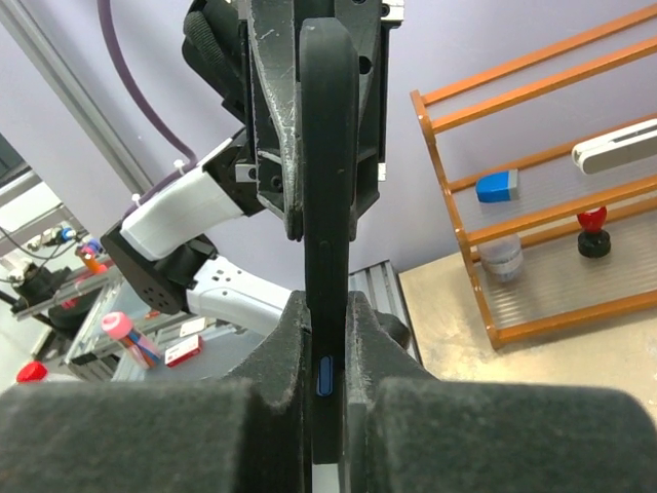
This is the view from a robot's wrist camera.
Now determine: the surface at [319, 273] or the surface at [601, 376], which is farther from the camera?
The surface at [601, 376] is the more distant one.
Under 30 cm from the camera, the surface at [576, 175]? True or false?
false
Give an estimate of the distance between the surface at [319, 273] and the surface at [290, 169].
Best guess: 5.9 cm.
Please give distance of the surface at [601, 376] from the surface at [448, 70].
I'd say 43.3 cm.
